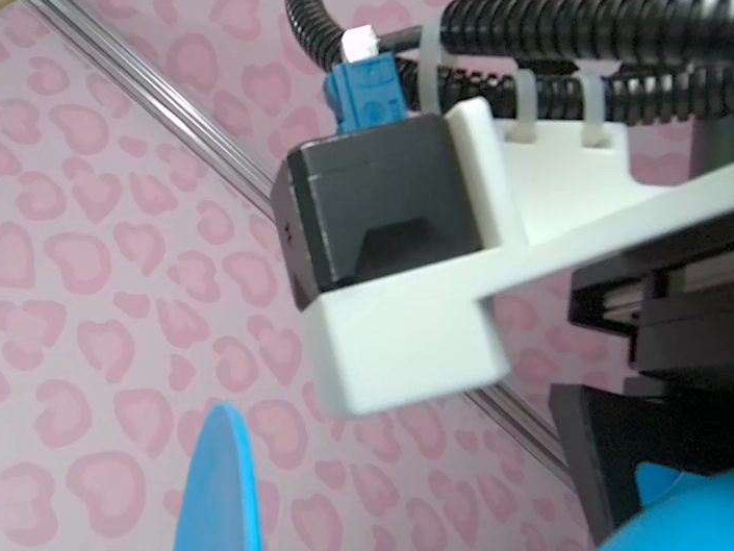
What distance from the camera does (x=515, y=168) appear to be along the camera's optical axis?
0.133 meters

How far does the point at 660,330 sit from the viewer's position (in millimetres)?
156

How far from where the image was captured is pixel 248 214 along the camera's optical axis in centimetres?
86.2

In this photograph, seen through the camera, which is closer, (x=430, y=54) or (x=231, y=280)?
(x=430, y=54)

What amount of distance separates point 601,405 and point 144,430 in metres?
0.524

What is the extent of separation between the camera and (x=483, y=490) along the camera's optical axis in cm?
86.6

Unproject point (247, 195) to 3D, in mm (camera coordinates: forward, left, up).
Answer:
(867, 156, 95)

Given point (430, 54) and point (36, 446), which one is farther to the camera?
point (36, 446)

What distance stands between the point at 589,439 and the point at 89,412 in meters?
0.523

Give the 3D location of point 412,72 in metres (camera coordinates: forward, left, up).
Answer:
(0.142, -0.008, 0.038)

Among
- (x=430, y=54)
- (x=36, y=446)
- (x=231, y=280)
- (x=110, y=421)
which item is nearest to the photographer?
(x=430, y=54)

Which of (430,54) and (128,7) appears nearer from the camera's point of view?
(430,54)

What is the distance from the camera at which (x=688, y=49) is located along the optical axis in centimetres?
11.6

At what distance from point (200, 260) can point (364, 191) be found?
68.6cm

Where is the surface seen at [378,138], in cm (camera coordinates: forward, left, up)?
(12.0, -0.1, 2.2)

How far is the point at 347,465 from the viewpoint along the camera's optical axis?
29.80 inches

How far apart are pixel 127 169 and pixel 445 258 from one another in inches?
28.66

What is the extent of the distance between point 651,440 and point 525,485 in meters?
0.759

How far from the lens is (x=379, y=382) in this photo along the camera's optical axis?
0.368 ft

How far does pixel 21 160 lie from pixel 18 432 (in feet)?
0.936

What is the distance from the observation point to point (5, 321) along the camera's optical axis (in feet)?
1.960

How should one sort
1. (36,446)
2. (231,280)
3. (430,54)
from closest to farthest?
(430,54)
(36,446)
(231,280)

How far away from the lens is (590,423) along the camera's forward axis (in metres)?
0.190
